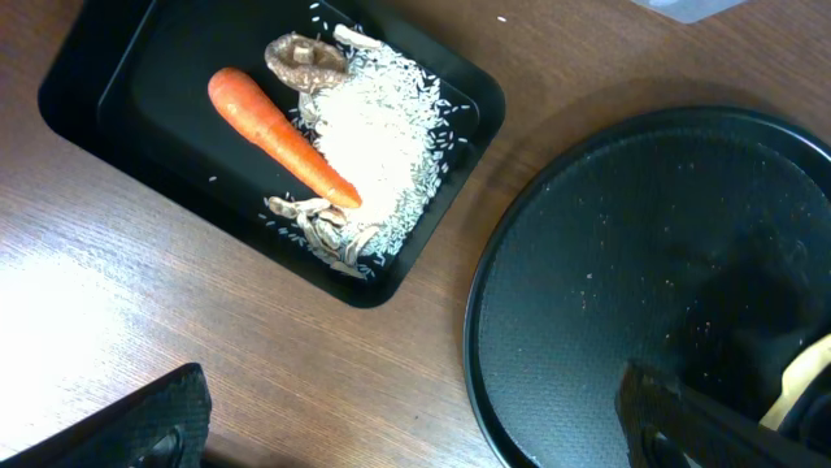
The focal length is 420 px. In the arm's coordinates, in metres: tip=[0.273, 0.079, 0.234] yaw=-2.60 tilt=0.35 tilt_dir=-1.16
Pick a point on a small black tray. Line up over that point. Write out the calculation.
Small black tray: at (122, 99)
Spot straight below the gripper: (401, 245)
Error right in the image ≈ -0.208 m
Error up in the image ≈ 0.109 m
Image right, in the arm's axes = (cos(yaw), sin(yaw)) = (cos(-2.60), sin(-2.60)) = (-0.857, -0.516)
Image up, in the arm's axes = (-sin(yaw), cos(yaw)) = (0.516, -0.857)
Move = error right × image right + error up × image up = -0.208 × (-0.857, -0.516) + 0.109 × (0.516, -0.857) = (0.234, 0.014) m
Goal = tip + move = (0.273, 0.079) + (0.234, 0.014) = (0.507, 0.093) m
Length of the move = √(0.234² + 0.014²) = 0.234 m
Lined up to begin with (within 0.02 m)? 0.234 ≥ 0.02, so no
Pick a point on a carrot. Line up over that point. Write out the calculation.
Carrot: at (243, 104)
Spot straight below the gripper: (401, 245)
Error right in the image ≈ -0.108 m
Error up in the image ≈ 0.101 m
Image right, in the arm's axes = (cos(yaw), sin(yaw)) = (cos(-2.60), sin(-2.60)) = (-0.857, -0.516)
Image up, in the arm's axes = (-sin(yaw), cos(yaw)) = (0.516, -0.857)
Move = error right × image right + error up × image up = -0.108 × (-0.857, -0.516) + 0.101 × (0.516, -0.857) = (0.145, -0.031) m
Goal = tip + move = (0.273, 0.079) + (0.145, -0.031) = (0.418, 0.048) m
Length of the move = √(0.145² + (-0.031)²) = 0.148 m
Lined up to begin with (within 0.02 m)? 0.148 ≥ 0.02, so no
